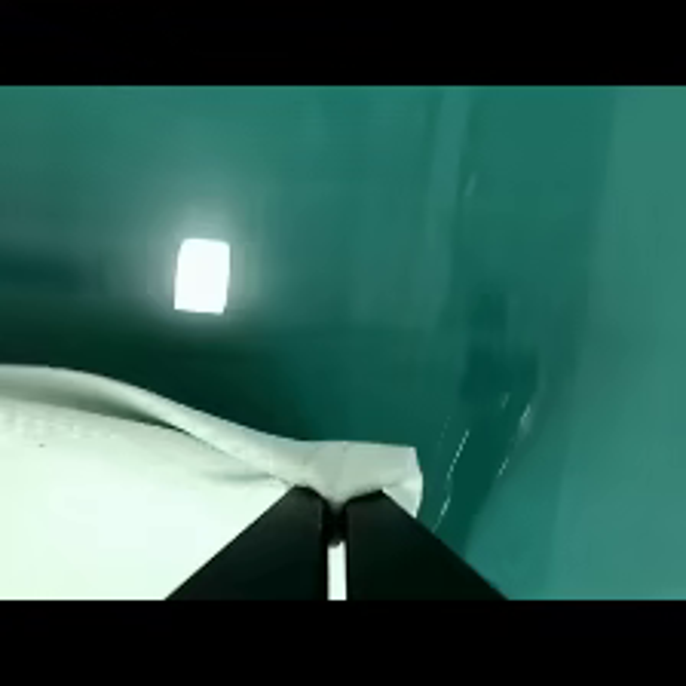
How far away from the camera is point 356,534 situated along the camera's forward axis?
132mm

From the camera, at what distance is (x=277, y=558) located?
0.116 meters

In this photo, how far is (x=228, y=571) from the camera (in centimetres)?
11.1

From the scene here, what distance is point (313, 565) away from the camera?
4.55 inches

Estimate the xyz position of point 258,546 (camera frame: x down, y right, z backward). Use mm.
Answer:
(29, -7, -121)

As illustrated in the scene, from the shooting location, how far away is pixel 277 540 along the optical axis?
0.406ft

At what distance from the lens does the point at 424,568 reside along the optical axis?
0.115 metres

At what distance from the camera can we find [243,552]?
0.118 m

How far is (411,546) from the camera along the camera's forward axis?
123 millimetres

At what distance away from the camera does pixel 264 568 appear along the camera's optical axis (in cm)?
11.3
